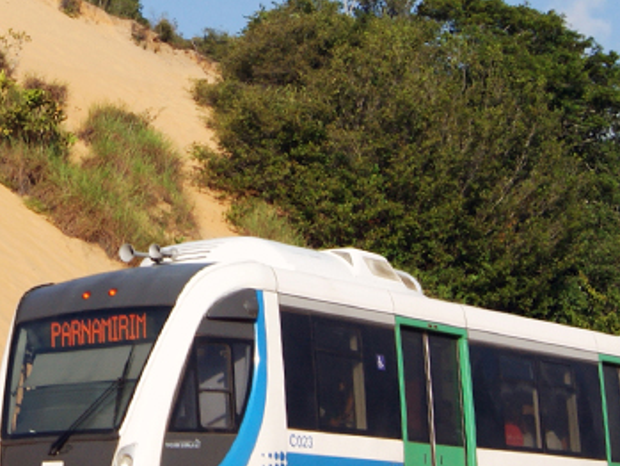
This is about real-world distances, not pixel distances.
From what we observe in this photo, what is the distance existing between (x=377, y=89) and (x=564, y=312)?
5.84 m

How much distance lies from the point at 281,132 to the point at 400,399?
20.1 m

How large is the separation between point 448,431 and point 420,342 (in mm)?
785

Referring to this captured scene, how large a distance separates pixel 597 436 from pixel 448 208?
14.6m

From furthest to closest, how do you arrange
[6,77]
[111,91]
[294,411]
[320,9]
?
[320,9] > [111,91] > [6,77] > [294,411]

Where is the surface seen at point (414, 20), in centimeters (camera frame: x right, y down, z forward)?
(297, -629, 4794)

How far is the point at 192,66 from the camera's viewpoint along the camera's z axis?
48.1 metres

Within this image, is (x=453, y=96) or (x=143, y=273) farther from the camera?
(x=453, y=96)

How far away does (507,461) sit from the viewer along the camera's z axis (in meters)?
14.4

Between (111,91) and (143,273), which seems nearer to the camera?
(143,273)

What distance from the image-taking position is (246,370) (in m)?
11.9

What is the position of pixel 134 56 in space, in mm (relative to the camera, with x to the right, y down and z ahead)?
(-5032, -5069, 44872)

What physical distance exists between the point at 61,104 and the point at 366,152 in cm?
608

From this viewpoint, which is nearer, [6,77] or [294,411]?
[294,411]

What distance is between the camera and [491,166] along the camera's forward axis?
32.2 metres

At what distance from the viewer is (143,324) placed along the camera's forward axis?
1206cm

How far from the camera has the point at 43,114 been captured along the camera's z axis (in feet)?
94.7

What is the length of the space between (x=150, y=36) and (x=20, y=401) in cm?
3758

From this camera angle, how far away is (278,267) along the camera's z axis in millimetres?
12706

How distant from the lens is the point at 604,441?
51.6 ft

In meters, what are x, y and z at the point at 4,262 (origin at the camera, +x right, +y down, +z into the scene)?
(-4.72, 0.45, 24.02)

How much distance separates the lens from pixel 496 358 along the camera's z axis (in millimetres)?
14670

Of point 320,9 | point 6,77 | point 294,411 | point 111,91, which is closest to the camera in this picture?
point 294,411
